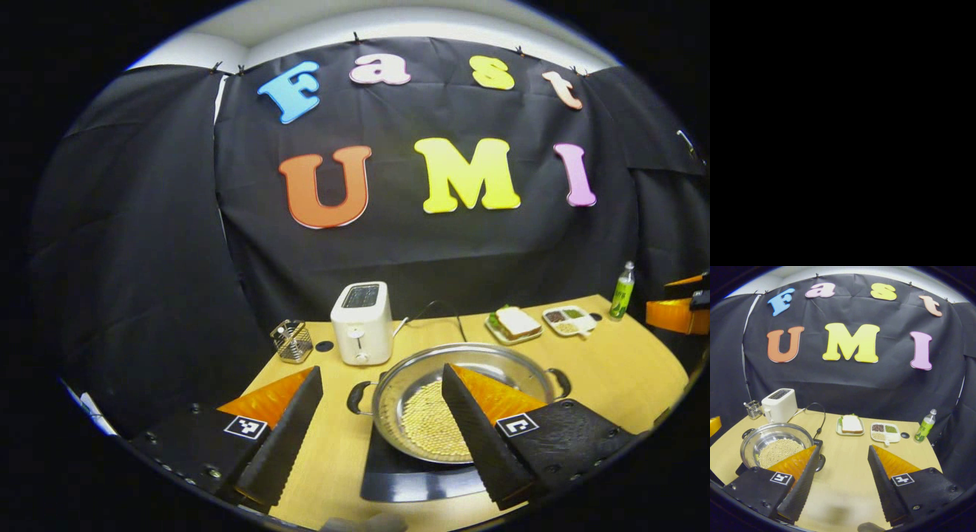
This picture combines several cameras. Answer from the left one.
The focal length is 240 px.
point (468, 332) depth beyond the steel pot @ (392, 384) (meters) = 0.241
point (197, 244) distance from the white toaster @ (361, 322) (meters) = 0.607
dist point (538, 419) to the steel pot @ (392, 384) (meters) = 0.300
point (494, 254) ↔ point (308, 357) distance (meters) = 0.653
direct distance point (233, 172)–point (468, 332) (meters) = 0.963
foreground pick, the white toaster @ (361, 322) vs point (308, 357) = white toaster @ (361, 322)
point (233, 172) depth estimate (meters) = 0.714
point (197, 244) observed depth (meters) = 0.656
